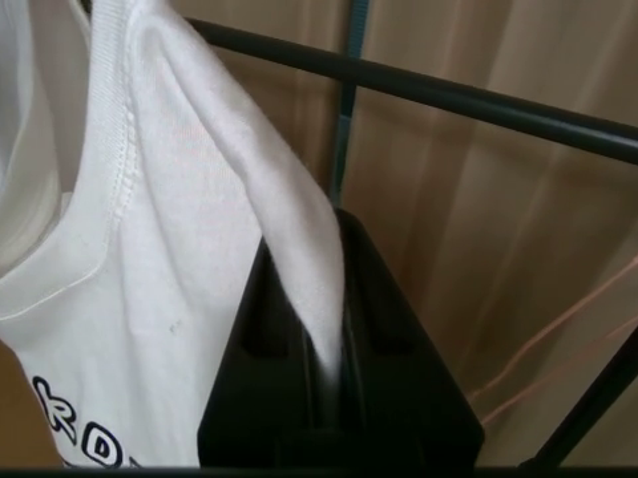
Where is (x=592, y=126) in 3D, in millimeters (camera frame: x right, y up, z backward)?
(176, 73, -292)

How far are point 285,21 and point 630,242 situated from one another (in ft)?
1.660

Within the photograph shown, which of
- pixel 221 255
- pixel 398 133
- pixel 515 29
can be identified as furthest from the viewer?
pixel 398 133

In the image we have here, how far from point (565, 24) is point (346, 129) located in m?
0.288

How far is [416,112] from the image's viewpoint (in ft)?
1.866

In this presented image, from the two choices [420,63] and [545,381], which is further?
[545,381]

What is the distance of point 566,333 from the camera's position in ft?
2.096

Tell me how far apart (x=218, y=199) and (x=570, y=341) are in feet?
2.194

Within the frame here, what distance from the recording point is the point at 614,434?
0.672 m

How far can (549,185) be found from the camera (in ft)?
1.765

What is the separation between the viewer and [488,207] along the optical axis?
0.595 metres

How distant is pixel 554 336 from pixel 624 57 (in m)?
0.391

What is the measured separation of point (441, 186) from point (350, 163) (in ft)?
0.465

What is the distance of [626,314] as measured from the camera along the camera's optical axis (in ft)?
1.884

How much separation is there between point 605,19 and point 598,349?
430 millimetres

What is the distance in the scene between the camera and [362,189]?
0.682 metres

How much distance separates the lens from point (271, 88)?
2.079 ft

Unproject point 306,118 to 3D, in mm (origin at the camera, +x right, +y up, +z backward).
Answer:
(-20, 181, -646)

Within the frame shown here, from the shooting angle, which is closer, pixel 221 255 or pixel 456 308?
pixel 221 255

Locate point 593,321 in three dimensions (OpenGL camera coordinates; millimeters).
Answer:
(367, -112, -608)

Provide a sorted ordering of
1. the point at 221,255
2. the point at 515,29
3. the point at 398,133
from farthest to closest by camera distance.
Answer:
the point at 398,133
the point at 515,29
the point at 221,255

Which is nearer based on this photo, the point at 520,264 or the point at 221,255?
the point at 221,255

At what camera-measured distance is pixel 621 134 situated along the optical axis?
28.7 cm
